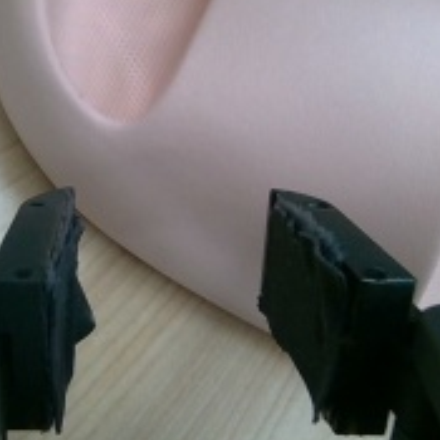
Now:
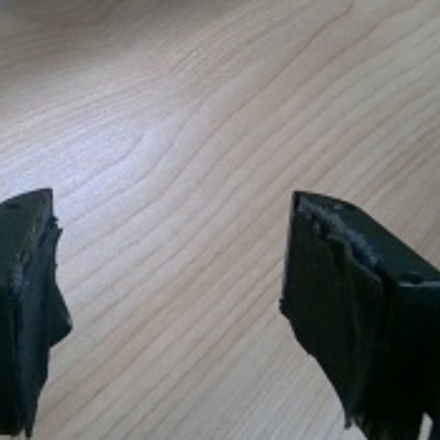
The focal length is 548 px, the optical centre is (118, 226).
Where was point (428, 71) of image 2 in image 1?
hidden
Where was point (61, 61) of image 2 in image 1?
out of view
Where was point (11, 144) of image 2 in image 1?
out of view
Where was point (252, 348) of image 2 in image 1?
[171, 344]
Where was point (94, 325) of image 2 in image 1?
out of view
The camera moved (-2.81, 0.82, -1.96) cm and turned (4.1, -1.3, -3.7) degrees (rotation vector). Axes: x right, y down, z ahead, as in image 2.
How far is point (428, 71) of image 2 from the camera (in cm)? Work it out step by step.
Match in image 1: hidden, so can't triangulate
Estimated depth ≈ 28.0 cm
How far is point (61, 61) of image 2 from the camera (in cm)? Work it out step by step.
Match in image 1: out of view, so can't triangulate
Estimated depth ≈ 19.9 cm
